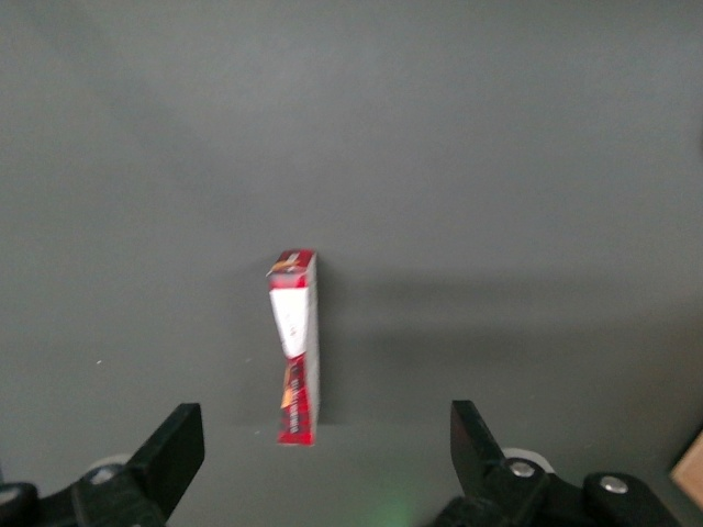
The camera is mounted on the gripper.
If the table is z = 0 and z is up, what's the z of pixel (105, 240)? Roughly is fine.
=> 0 inches.
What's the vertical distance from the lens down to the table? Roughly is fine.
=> 21 inches.
